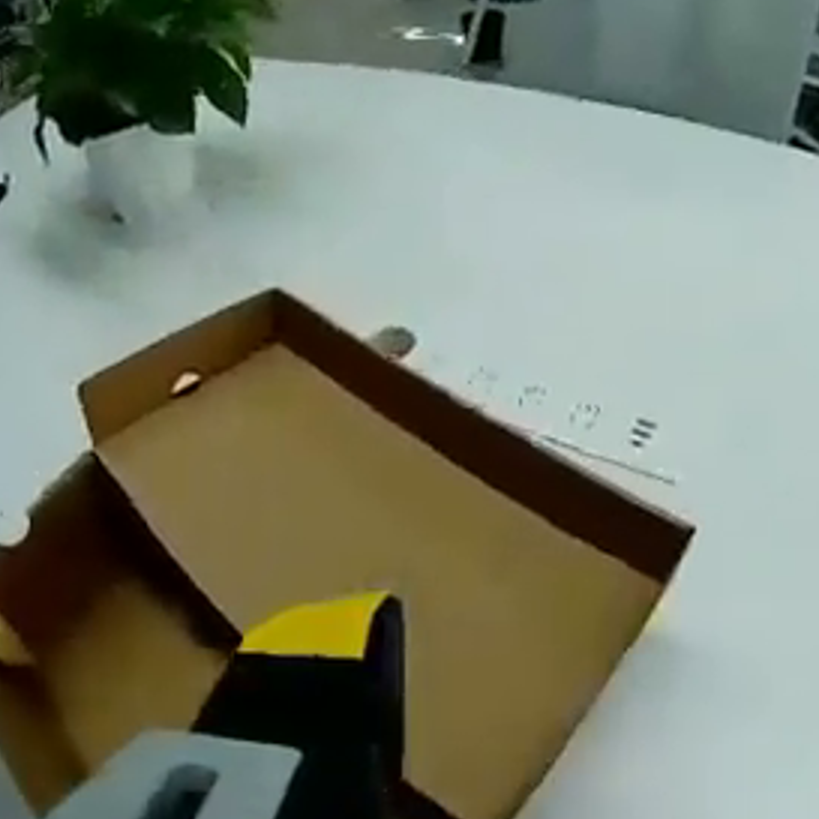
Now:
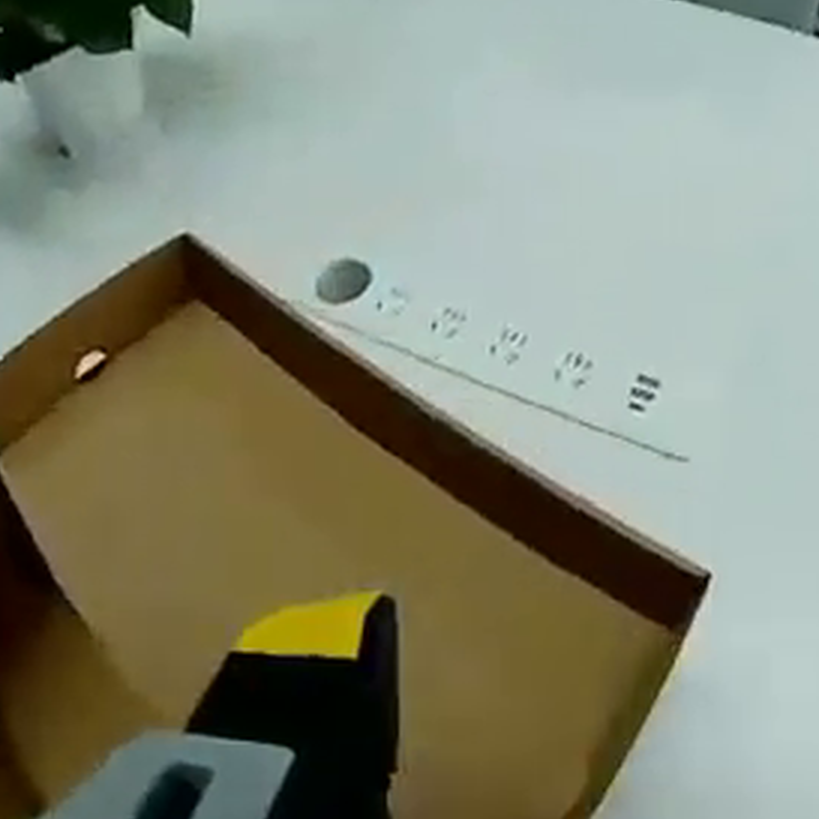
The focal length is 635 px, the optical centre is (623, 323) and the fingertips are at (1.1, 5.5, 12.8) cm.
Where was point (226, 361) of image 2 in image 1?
[306, 390]
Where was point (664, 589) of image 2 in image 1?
[656, 544]
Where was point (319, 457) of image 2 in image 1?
[390, 459]
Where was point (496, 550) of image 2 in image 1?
[525, 527]
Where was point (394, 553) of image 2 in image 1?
[450, 526]
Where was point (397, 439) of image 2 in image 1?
[455, 444]
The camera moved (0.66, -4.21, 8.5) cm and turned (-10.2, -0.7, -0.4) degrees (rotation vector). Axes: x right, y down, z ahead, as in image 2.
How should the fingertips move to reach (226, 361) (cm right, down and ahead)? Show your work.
In image 1: (306, 390)
Lens distortion: too large to triangulate
Estimated depth ~ 26.4 cm
Right of the camera ~ -19.3 cm
Down from the camera ~ 1.9 cm
Offset = (right, down, depth) - fingertips = (-19.3, 1.9, 26.4) - (1.1, 5.5, 12.8) = (-20.4, -3.6, 13.6) cm
Would the fingertips close on that exact spot? no
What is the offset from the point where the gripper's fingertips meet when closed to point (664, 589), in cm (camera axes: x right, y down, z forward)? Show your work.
In image 1: (656, 544)
Lens distortion: noticeable, but triangulation still works here
With the camera's turn undone = (656, 544) rotated by (10.2, 0.7, 0.4) degrees = (661, 424)
Disparity in y = 424 - 589 = -165 px
Pixels from centre = 424 - 323 = 101 px
Depth = (focal length * move down - pixels from centre * move ahead) / disparity = (635 * (-4.21) - 101 * 8.5) / (-165) = (-2673.35 - 858.5) / (-165) = -3531.85 / (-165) = 21.4 cm
Right of the camera ~ 1.5 cm
Down from the camera ~ 9.6 cm
Offset = (right, down, depth) - fingertips = (1.5, 9.6, 21.4) - (1.1, 5.5, 12.8) = (0.4, 4.1, 8.6) cm
Would the fingertips close on that exact spot? no
